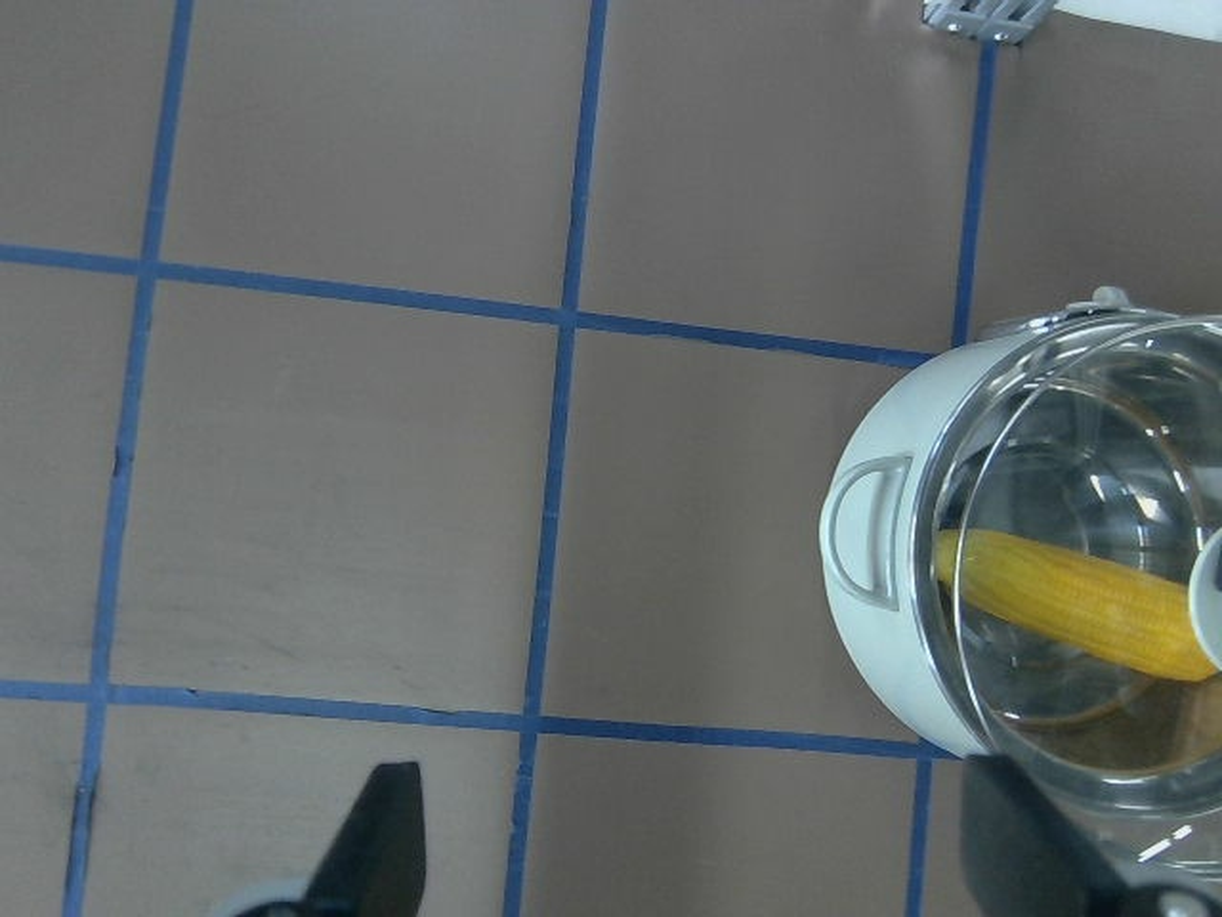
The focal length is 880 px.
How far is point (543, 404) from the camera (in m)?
0.521
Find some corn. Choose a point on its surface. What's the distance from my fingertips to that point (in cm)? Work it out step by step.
Where the fingertips would meet: at (684, 779), depth ~ 16.0 cm
Corn: at (1110, 610), depth ~ 46.2 cm
Ahead = object depth - fingertip depth = 46.2 - 16.0 = 30.2 cm
Right of the fingertips ~ 24.6 cm
Down from the fingertips ~ 2.2 cm
Straight-line distance = sqrt(ahead**2 + right**2 + down**2) = sqrt(30.2**2 + 24.6**2 + 2.2**2) = 39.0 cm
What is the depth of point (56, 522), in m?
0.490
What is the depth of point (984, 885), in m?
0.137
